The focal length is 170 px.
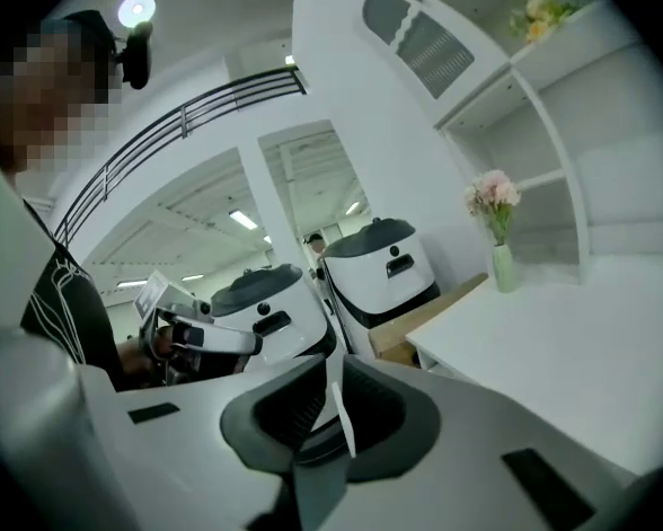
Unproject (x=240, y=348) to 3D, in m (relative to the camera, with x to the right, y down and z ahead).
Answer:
(-0.092, 0.084, 0.150)

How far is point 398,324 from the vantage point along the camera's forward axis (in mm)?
617

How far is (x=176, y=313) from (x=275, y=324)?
614mm

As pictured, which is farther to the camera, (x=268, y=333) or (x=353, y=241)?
(x=353, y=241)

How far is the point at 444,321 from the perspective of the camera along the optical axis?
38.1 centimetres

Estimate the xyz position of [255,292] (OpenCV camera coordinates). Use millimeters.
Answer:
(-336, 119, 707)

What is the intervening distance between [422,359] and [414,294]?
482mm

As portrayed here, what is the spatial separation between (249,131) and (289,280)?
172.8 cm

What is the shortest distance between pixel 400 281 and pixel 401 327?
0.303 meters

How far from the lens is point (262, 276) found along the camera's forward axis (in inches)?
29.58

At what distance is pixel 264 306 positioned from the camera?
70.6 cm

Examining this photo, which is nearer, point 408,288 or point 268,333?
point 268,333

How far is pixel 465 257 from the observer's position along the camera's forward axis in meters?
0.801

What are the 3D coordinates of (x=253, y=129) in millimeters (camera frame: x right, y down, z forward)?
(-820, -1438, 1418)

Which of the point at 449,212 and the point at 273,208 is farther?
the point at 273,208

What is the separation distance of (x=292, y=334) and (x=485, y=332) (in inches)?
28.57

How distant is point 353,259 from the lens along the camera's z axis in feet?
2.765

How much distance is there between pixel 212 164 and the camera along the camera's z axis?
1.487 meters

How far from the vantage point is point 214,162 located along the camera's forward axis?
58.81 inches

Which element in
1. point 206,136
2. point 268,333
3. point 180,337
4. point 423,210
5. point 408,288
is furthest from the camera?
point 206,136

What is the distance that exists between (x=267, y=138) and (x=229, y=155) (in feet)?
1.486

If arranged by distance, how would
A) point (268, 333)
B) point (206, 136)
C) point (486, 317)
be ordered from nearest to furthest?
point (486, 317) → point (268, 333) → point (206, 136)

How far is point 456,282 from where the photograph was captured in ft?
3.012
